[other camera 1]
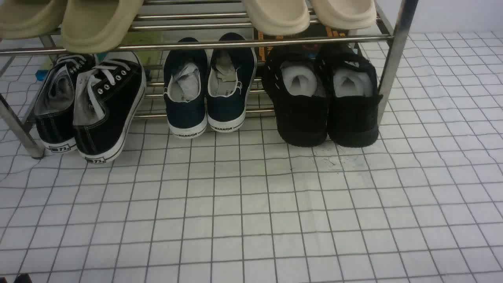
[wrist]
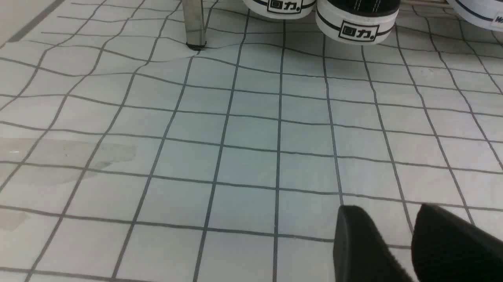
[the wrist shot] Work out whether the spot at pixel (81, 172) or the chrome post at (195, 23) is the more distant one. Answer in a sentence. Of the two, the spot at pixel (81, 172) and the chrome post at (195, 23), the farther is the chrome post at (195, 23).
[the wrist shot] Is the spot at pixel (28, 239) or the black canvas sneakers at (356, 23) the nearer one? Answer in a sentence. Of the spot at pixel (28, 239) and the black canvas sneakers at (356, 23), the camera is closer to the spot at pixel (28, 239).
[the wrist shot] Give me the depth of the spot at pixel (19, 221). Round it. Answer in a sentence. The spot at pixel (19, 221) sits 23 cm from the camera.
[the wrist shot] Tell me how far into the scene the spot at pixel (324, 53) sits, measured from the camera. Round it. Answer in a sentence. The distance between the camera and the spot at pixel (324, 53) comes out to 42 cm.
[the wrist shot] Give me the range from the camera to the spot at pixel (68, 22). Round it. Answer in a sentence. The estimated depth of the spot at pixel (68, 22) from the camera is 44 cm.
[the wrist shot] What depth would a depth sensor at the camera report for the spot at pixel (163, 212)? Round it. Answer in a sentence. The camera is separated from the spot at pixel (163, 212) by 24 cm.
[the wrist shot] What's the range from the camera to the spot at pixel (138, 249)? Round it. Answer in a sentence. The distance between the camera and the spot at pixel (138, 249) comes out to 22 cm.
